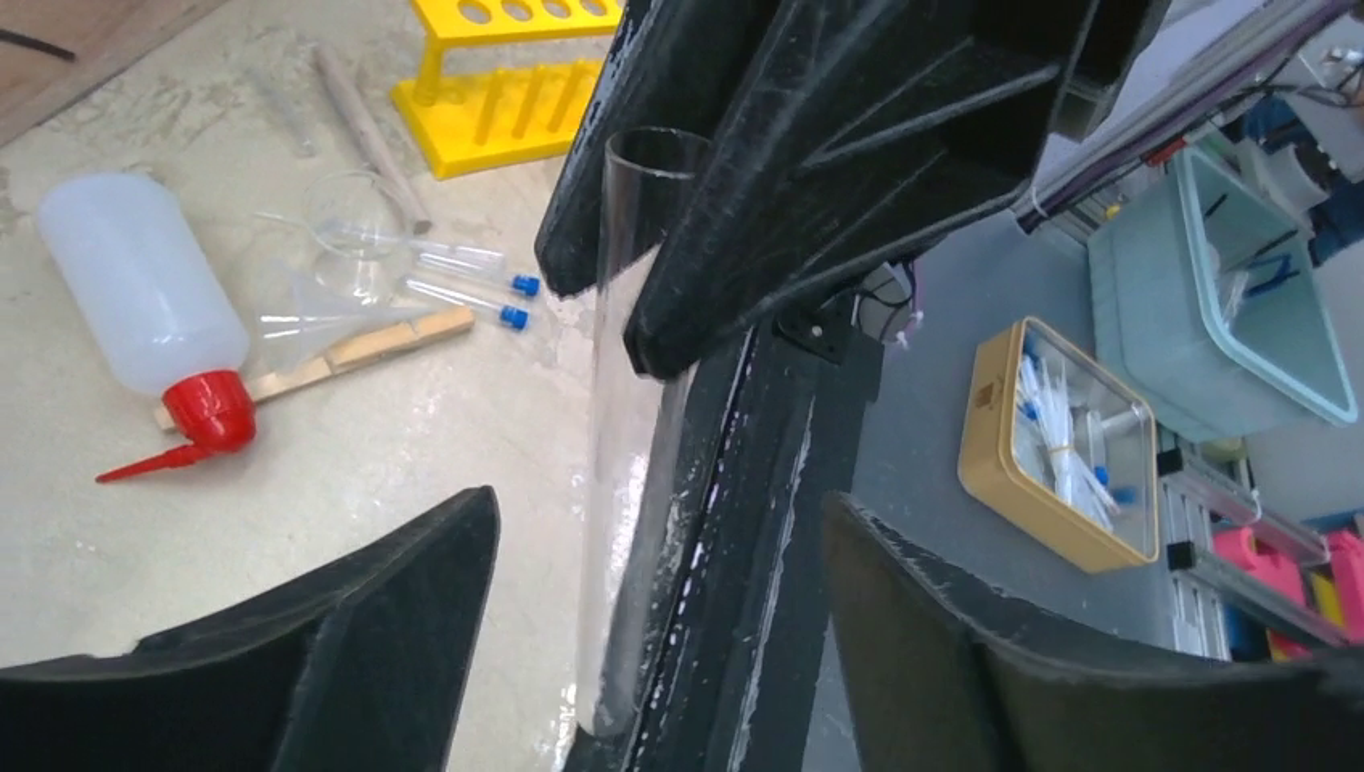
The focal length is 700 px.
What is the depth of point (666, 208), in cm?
10.0
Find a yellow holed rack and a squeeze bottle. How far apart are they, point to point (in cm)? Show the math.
Yellow holed rack: at (489, 119), depth ≈ 48.7 cm
Squeeze bottle: at (172, 338), depth ≈ 33.0 cm
Difference across the image ≈ 19.7 cm
Depth difference = 48.7 - 33.0 = 15.7 cm
Distance = √(difference across the image² + depth difference²) = √(19.7² + 15.7²) = 25.2 cm
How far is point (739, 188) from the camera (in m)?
0.093
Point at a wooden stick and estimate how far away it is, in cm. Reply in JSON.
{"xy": [338, 81], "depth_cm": 47.3}
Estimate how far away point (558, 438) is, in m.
0.459
